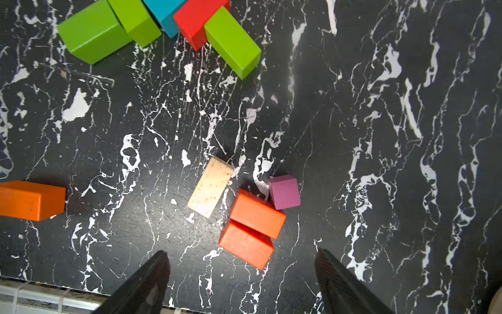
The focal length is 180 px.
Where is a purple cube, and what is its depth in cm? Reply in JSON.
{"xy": [284, 191], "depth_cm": 19.9}
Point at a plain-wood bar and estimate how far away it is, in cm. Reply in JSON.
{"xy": [210, 186], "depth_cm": 19.8}
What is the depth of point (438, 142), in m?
0.231
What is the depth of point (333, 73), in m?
0.223
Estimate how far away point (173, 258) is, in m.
0.232
